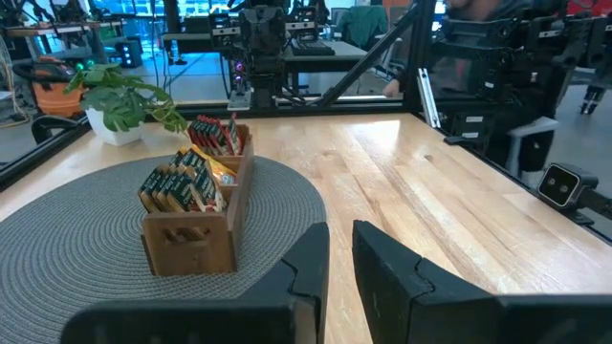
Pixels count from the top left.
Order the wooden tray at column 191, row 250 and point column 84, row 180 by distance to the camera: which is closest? the wooden tray at column 191, row 250
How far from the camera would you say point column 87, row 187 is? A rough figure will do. about 417 mm
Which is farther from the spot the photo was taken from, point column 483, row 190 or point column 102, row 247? point column 483, row 190
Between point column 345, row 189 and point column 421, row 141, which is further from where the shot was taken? point column 421, row 141
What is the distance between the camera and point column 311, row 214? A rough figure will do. about 368 mm
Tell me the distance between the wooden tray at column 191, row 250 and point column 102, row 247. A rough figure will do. about 112 mm
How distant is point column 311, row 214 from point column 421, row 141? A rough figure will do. about 304 mm
